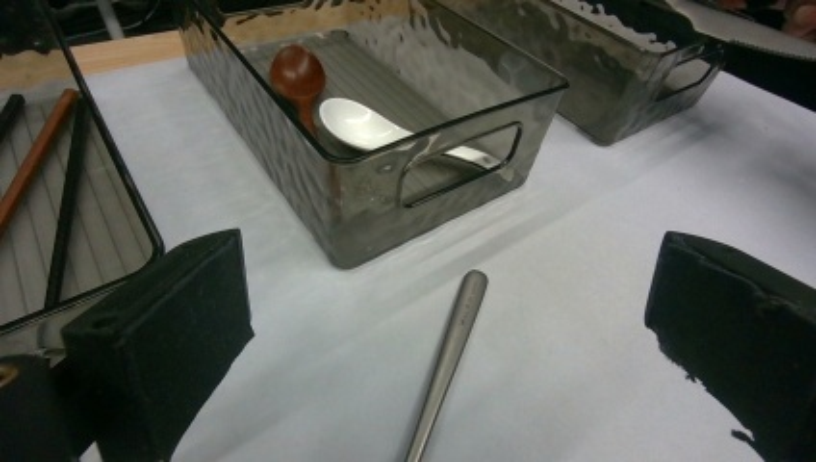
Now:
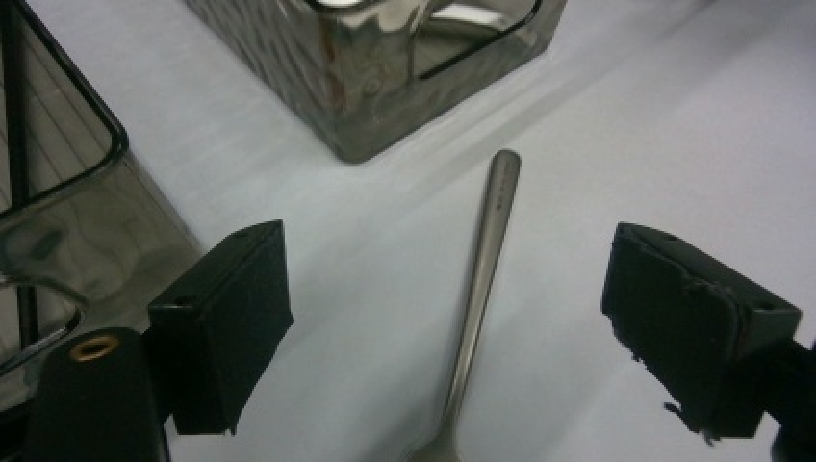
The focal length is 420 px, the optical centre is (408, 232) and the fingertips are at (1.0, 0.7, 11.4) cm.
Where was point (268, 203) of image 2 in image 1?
[264, 296]
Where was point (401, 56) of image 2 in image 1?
[391, 191]
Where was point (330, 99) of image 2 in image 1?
[328, 217]
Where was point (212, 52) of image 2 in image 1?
[241, 158]
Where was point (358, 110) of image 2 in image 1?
[352, 225]
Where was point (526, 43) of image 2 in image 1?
[504, 179]
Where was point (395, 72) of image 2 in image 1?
[385, 202]
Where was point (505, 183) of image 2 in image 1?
[471, 301]
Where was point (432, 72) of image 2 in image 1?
[417, 202]
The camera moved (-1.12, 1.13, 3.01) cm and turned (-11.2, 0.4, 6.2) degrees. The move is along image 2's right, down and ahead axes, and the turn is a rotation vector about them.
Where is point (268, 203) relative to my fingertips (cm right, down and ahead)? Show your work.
In image 1: (264, 296)
Lens distortion: small
Corrected for the turn = (264, 296) rotated by (11.2, -0.4, -6.2) degrees = (266, 229)
Parallax in y = 229 - 203 = 26 px
Pixels from centre = 229 - 232 = -3 px
Depth = (focal length * move down - pixels from centre * move ahead) / parallax = (420 * 1.13 - (-3) * 3.01) / 26 = (474.6 - (-9.03)) / 26 = 483.63 / 26 = 18.6 cm
Right of the camera = (x - centre x) * depth / focal length = (268 - 408) * 18.6 / 420 = -6.2 cm
Down from the camera = (y - centre y) * depth / focal length = (203 - 232) * 18.6 / 420 = -1.3 cm
From the fingertips = (right, down, depth) - fingertips = (-6.2, -1.3, 18.6) - (1.0, 0.7, 11.4) = (-7.2, -2.0, 7.2) cm
Between the fingers? no
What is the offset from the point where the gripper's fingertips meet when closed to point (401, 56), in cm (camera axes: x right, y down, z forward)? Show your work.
In image 1: (391, 191)
Lens distortion: small
Corrected for the turn = (391, 191) rotated by (11.2, -0.4, -6.2) degrees = (378, 108)
Parallax in y = 108 - 56 = 52 px
Pixels from centre = 108 - 232 = -124 px
Depth = (focal length * move down - pixels from centre * move ahead) / parallax = (420 * 1.13 - (-124) * 3.01) / 52 = (474.6 - (-373.24)) / 52 = 847.84 / 52 = 16.3 cm
Right of the camera = (x - centre x) * depth / focal length = (401 - 408) * 16.3 / 420 = -0.3 cm
Down from the camera = (y - centre y) * depth / focal length = (56 - 232) * 16.3 / 420 = -6.8 cm
From the fingertips = (right, down, depth) - fingertips = (-0.3, -6.8, 16.3) - (1.0, 0.7, 11.4) = (-1.3, -7.5, 4.9) cm
Between the fingers? no
